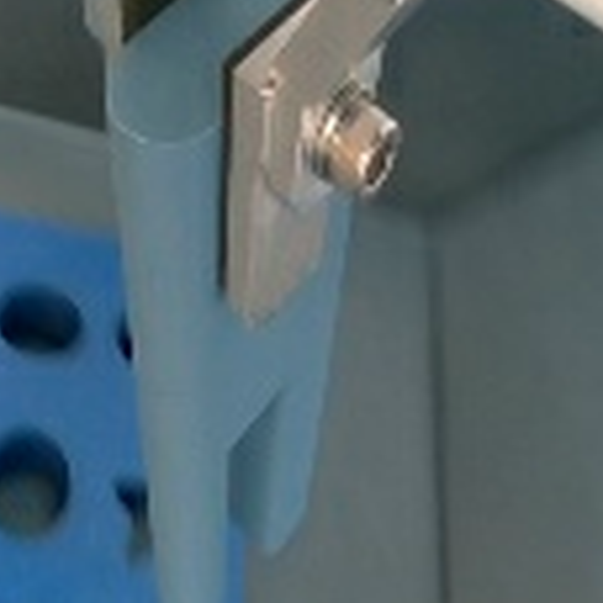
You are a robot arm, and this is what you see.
[INFO] the point at <198, 436> camera depth (cm): 17
[INFO] the point at <60, 267> distance from lens (cm): 42
[INFO] the point at <97, 489> camera range (cm): 39
[INFO] direct distance the point at <66, 573>–the point at <505, 473> (cm): 25
[INFO] true distance the point at <71, 409> to the point at <198, 436> (cm): 25
[INFO] the point at <97, 489> to the point at <431, 314> dist (cm): 25
[INFO] nearest to cam (the point at <431, 314>|the point at <66, 573>): point at <66, 573>
[INFO] the point at <505, 473> behind the point at <71, 409> (depth) (cm): 9
